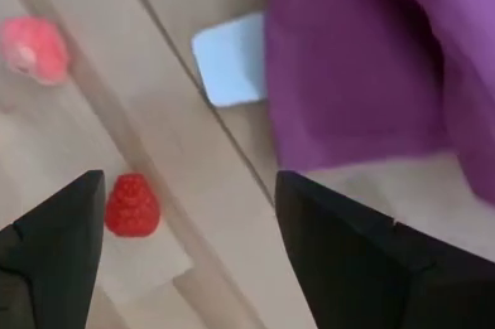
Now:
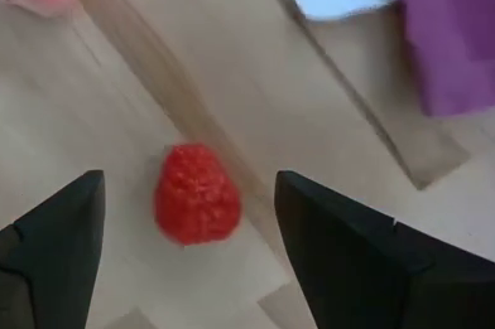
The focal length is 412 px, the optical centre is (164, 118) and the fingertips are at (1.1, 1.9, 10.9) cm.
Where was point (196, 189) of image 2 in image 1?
[131, 202]
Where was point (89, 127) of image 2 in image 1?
[70, 155]
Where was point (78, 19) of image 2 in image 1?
[68, 86]
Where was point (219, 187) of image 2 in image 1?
[146, 202]
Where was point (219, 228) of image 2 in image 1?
[143, 229]
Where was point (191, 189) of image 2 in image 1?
[128, 202]
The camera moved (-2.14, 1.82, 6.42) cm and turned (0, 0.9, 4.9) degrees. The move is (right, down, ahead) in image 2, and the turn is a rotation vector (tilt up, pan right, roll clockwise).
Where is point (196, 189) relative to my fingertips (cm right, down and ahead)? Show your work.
Match in image 1: (131, 202)
Lens distortion: small
With the camera's turn undone = (131, 202) rotated by (0, -0.9, -4.9) degrees = (132, 205)
Disparity in x = 132 - 196 = -64 px
Pixels from centre = 132 - 164 = -32 px
Depth = (focal length × move right - pixels from centre × move ahead) / disparity = (412 × (-2.14) - (-32) × 6.42) / (-64) = (-881.68 - (-205.44)) / (-64) = -676.24 / (-64) = 10.6 cm
Right of the camera = (x - centre x) × depth / focal length = (196 - 164) × 10.6 / 412 = 0.8 cm
Down from the camera = (y - centre y) × depth / focal length = (189 - 118) × 10.6 / 412 = 1.8 cm
Offset = (right, down, depth) - fingertips = (0.8, 1.8, 10.6) - (1.1, 1.9, 10.9) = (-0.3, -0.1, -0.3) cm
Is that point where the fingertips would close? yes
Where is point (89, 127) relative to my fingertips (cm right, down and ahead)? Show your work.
Match in image 1: (70, 155)
Lens distortion: small
With the camera's turn undone = (70, 155) rotated by (0, -0.9, -4.9) degrees = (67, 163)
Disparity in y = 163 - 127 = 36 px
Pixels from centre = 163 - 118 = 45 px
Depth = (focal length × move down - pixels from centre × move ahead) / disparity = (412 × 1.82 - 45 × 6.42) / 36 = (749.84 - 288.9) / 36 = 460.94 / 36 = 12.8 cm
Right of the camera = (x - centre x) × depth / focal length = (89 - 164) × 12.8 / 412 = -2.3 cm
Down from the camera = (y - centre y) × depth / focal length = (127 - 118) × 12.8 / 412 = 0.3 cm
Offset = (right, down, depth) - fingertips = (-2.3, 0.3, 12.8) - (1.1, 1.9, 10.9) = (-3.4, -1.6, 1.9) cm
Is that point where the fingertips would close? no
